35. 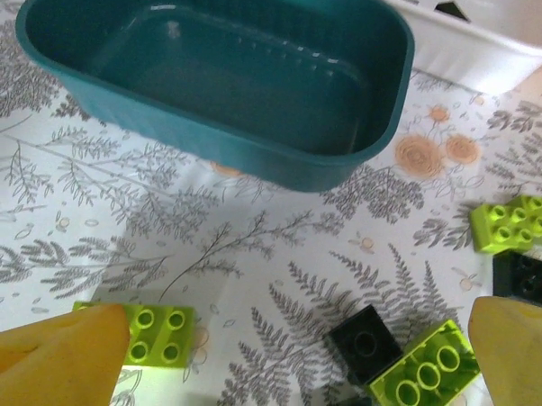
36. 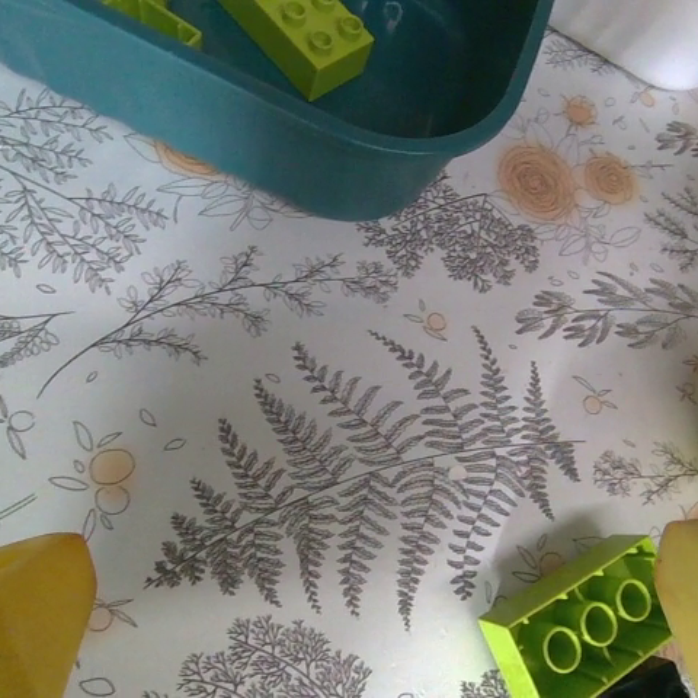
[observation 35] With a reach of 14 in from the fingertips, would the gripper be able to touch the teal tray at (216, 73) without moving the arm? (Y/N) Y
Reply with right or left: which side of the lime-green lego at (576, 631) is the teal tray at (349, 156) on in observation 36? left
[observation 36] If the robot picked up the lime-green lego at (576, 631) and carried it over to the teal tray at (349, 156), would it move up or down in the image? up
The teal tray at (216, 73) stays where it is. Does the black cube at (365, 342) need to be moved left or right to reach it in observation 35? left
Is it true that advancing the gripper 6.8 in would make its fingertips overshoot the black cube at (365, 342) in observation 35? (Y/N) Y
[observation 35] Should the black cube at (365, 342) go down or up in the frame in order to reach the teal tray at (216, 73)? up
